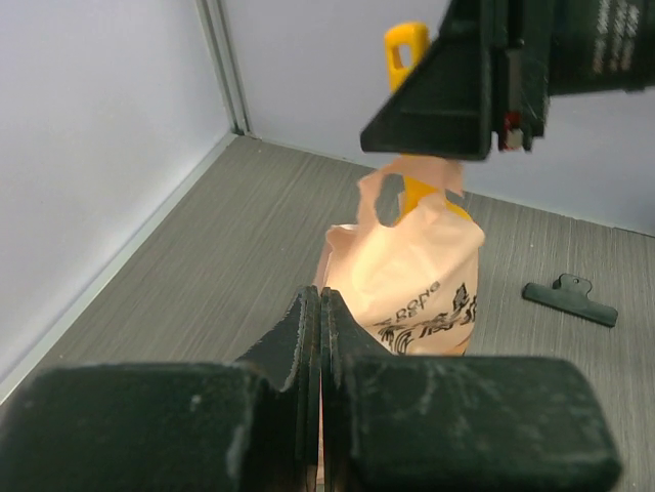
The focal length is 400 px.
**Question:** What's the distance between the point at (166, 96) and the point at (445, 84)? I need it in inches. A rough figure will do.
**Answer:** ~20 in

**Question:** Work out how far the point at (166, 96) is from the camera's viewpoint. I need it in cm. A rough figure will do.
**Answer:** Looks like 58 cm.

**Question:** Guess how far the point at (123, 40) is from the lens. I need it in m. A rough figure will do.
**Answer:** About 0.49 m.

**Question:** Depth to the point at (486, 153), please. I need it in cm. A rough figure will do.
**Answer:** That's 21 cm.

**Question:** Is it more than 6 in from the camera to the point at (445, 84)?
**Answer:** yes

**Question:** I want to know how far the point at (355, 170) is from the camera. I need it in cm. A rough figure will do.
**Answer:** About 64 cm.

